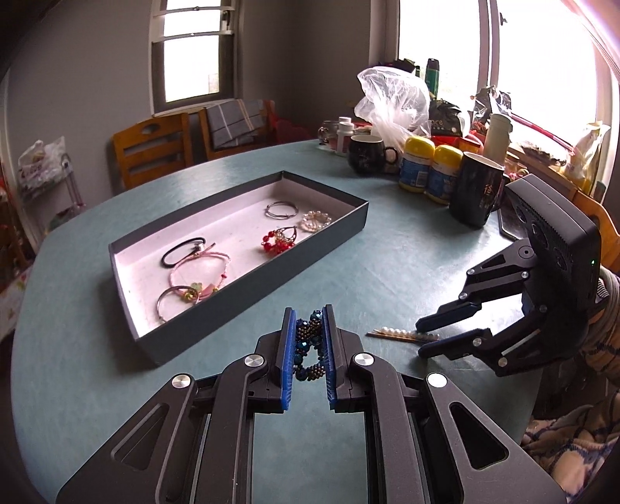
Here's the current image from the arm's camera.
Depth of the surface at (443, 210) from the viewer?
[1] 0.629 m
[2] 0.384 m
[2] 0.384 m
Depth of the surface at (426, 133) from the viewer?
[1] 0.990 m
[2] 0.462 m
[2] 0.462 m
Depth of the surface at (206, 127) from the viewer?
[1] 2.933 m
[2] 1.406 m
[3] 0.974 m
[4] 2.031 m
[3] 0.974 m
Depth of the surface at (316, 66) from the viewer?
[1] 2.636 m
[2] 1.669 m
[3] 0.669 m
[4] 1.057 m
[4] 1.057 m
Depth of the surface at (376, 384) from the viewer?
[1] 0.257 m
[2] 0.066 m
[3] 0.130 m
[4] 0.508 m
[2] 0.066 m
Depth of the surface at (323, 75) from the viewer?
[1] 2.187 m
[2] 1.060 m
[2] 1.060 m
